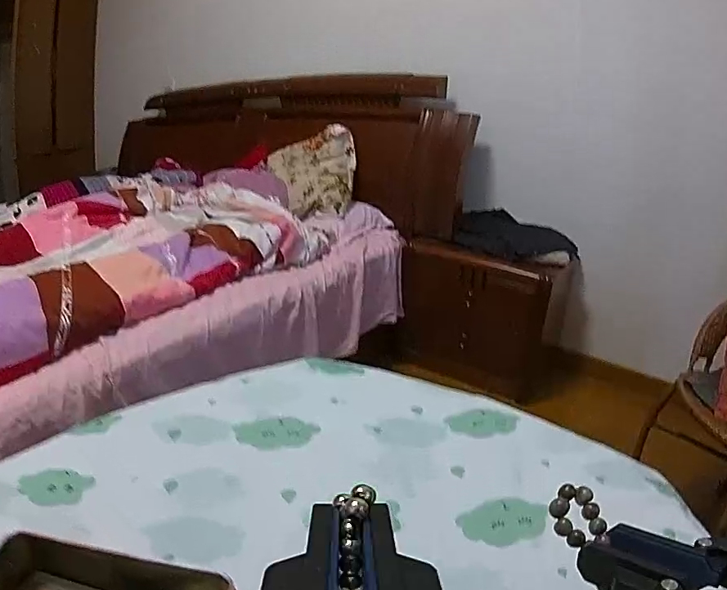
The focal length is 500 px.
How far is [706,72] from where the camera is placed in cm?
137.1

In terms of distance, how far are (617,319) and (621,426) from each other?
0.430 meters

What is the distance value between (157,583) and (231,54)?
2682 mm

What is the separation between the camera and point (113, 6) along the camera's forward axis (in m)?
2.798

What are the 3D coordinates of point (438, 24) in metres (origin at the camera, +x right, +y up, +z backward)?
(0.308, 1.120, -1.837)

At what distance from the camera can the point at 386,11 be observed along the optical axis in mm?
1932

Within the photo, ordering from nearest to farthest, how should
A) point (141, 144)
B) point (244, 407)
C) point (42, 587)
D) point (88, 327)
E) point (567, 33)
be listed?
point (42, 587), point (244, 407), point (88, 327), point (567, 33), point (141, 144)

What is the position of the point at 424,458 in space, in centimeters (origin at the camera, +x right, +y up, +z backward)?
(5.1, -13.2, -39.1)

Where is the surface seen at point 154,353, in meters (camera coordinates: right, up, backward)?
(-0.417, -0.106, -0.940)

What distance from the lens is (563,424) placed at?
1528 mm

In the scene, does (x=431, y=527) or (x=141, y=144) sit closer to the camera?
(x=431, y=527)

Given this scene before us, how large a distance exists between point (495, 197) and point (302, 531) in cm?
178.4

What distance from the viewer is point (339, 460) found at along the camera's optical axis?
1.254 ft

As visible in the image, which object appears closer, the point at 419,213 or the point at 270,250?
the point at 270,250

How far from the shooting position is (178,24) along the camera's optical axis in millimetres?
2542

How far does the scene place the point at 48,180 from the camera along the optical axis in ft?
9.490

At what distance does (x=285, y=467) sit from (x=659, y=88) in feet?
5.981

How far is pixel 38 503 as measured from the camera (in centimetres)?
29.4

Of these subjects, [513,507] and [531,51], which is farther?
[531,51]

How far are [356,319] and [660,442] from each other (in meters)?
1.069

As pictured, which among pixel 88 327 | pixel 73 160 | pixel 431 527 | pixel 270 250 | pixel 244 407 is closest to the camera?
pixel 431 527

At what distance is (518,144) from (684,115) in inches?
26.06

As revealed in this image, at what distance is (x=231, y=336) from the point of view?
3.649 ft
